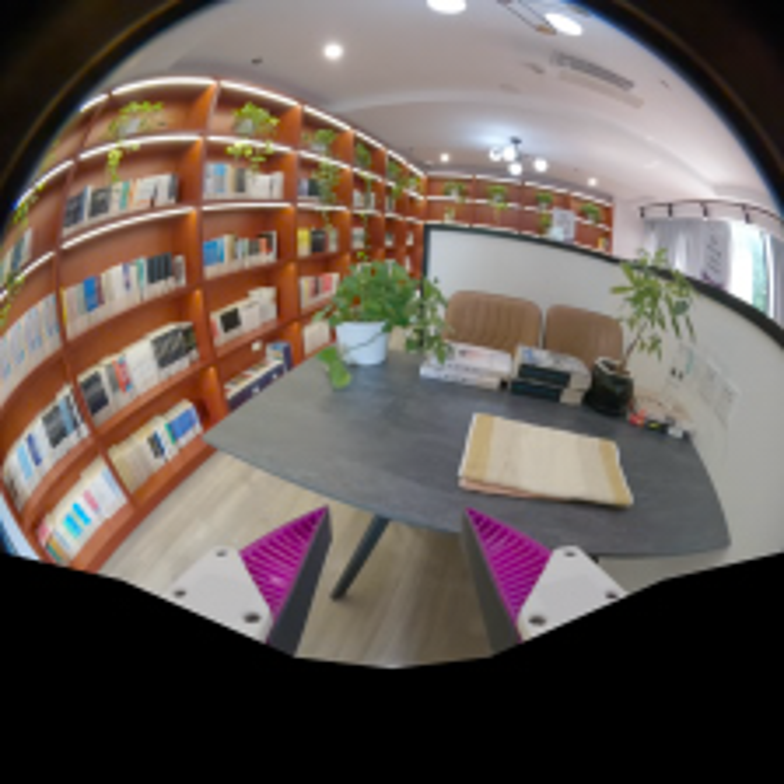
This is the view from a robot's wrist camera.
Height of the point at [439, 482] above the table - 0.0 cm
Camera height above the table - 36.6 cm
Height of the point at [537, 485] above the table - 1.6 cm
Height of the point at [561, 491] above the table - 1.7 cm
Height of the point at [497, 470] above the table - 1.5 cm
